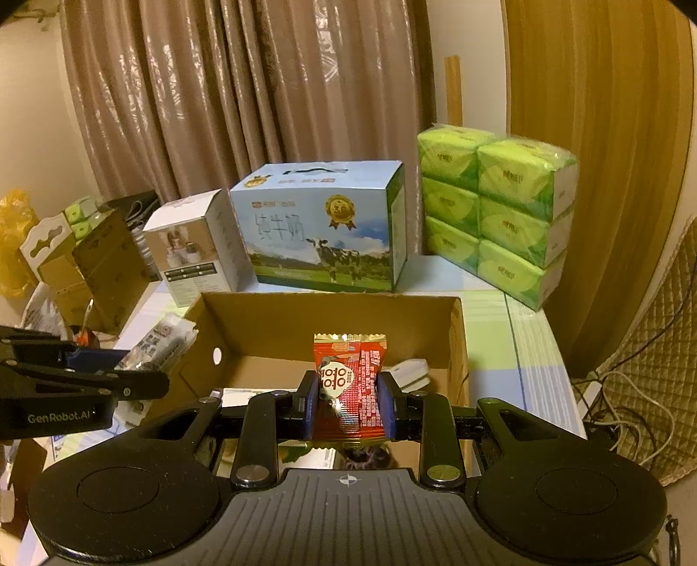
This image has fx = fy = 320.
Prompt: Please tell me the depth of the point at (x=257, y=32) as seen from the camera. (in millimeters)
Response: 937

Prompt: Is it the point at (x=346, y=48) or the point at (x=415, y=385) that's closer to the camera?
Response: point at (x=415, y=385)

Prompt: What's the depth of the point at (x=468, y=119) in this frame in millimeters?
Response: 669

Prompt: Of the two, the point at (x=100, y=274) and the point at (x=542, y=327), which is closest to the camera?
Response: point at (x=542, y=327)

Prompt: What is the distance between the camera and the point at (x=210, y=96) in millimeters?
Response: 1116

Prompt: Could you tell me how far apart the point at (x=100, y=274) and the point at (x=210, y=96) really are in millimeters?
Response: 867

